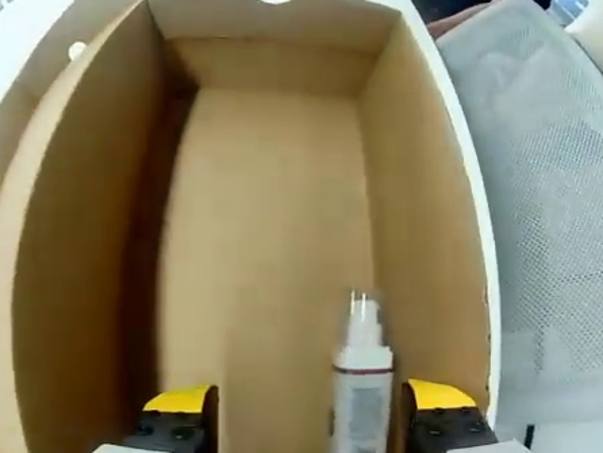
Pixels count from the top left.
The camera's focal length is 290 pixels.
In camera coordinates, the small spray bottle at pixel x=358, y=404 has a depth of 11.2 cm.
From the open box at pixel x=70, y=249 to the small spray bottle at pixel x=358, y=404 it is 14.4 cm.
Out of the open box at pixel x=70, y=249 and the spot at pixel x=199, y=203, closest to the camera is the open box at pixel x=70, y=249.
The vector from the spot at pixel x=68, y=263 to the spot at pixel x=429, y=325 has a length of 15.0 cm.
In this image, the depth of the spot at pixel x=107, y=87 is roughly 10.1 cm.
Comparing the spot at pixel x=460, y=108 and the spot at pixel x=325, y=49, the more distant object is the spot at pixel x=460, y=108.
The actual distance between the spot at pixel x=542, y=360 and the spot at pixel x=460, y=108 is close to 24.6 cm.
